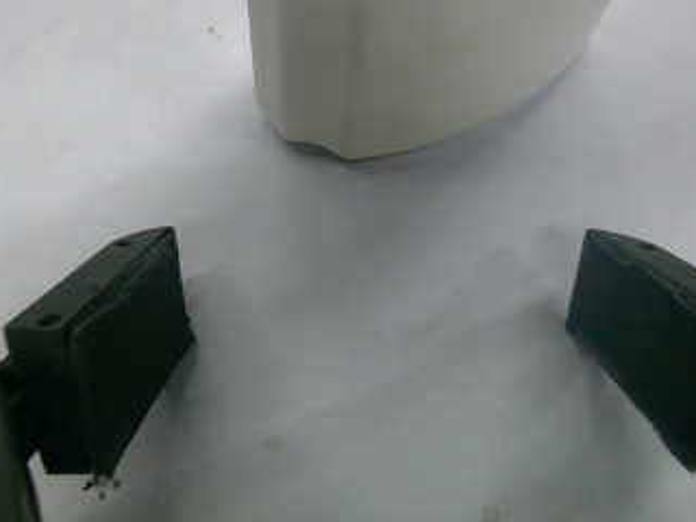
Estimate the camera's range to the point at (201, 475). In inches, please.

I'd say 3.6 in.

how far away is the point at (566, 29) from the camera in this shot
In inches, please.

The depth is 4.5 in.

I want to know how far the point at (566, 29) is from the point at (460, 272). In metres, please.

That's roughly 0.065 m.

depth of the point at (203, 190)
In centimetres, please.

It's about 11.7 cm away.

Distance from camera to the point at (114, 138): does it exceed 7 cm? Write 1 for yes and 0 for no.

1

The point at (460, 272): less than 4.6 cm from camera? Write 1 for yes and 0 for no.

0

